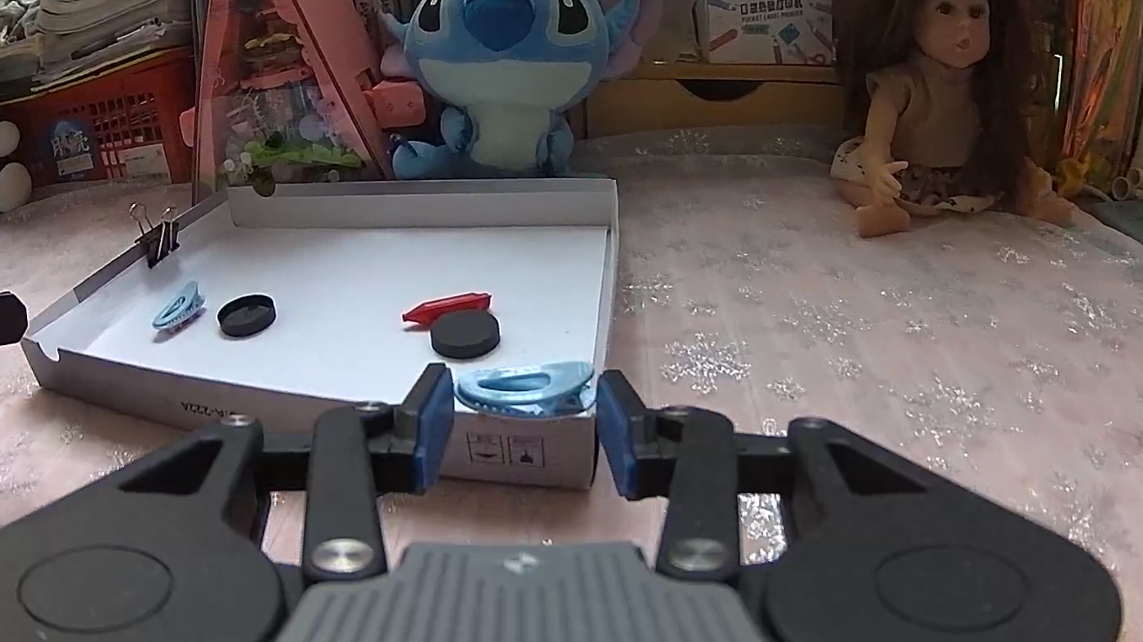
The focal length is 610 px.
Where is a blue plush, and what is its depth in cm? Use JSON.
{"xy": [503, 39], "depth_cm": 39.6}
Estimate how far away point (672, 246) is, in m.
0.377
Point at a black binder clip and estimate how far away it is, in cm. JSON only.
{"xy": [158, 236], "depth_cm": 36.6}
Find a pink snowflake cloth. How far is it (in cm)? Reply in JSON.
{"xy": [860, 334], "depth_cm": 27.3}
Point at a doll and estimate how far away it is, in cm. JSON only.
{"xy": [934, 72], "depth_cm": 37.7}
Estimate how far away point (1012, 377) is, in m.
0.221
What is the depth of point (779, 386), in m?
0.248
